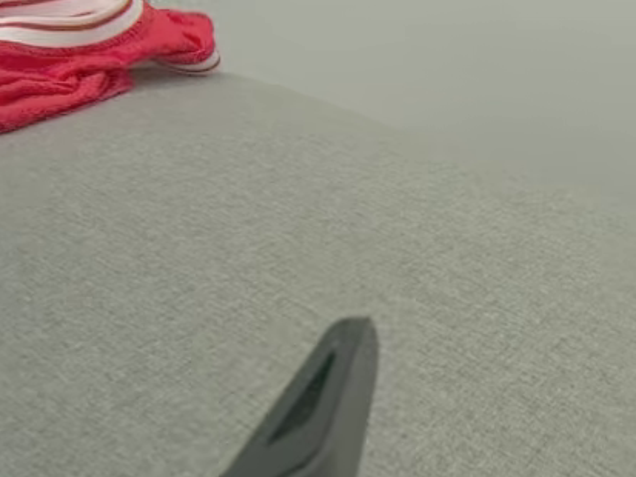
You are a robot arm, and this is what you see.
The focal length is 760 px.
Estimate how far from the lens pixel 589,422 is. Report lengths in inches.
roughly 8.2 inches
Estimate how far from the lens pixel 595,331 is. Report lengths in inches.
roughly 9.9 inches
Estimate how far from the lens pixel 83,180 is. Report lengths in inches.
roughly 15.0 inches
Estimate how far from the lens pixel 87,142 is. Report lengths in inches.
roughly 16.8 inches
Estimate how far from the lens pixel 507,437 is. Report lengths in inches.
roughly 8.2 inches
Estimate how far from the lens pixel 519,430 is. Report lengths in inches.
roughly 8.3 inches
